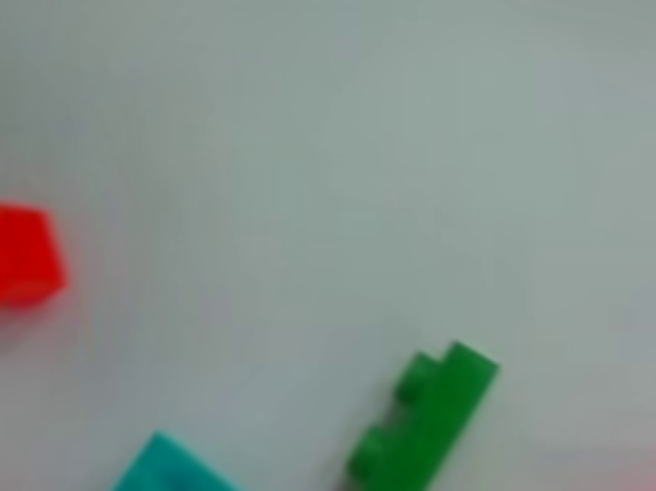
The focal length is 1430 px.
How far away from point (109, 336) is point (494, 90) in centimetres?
8.8

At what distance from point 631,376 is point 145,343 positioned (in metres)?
0.087

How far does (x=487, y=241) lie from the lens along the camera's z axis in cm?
27.1

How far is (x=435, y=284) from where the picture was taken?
0.878 feet

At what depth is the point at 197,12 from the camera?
0.282 meters

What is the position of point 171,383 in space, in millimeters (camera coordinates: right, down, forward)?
(-28, 25, 259)

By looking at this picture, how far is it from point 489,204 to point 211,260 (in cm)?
5.3

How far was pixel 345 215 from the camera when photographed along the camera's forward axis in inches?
10.66

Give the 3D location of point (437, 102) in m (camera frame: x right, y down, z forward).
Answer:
(0.021, -0.028, 0.280)

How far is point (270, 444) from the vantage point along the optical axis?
0.840ft

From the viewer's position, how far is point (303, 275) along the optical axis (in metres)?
0.267

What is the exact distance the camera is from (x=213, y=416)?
25.7cm

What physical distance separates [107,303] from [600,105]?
4.02 inches

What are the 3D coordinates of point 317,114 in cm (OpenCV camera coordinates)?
(-0.2, -2.5, 27.7)

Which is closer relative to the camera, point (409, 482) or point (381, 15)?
point (409, 482)

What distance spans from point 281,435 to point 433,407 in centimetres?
2.8

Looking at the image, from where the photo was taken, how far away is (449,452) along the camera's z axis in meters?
0.258

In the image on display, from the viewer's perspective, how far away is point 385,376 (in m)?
0.262

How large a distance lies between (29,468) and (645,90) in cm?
13.7
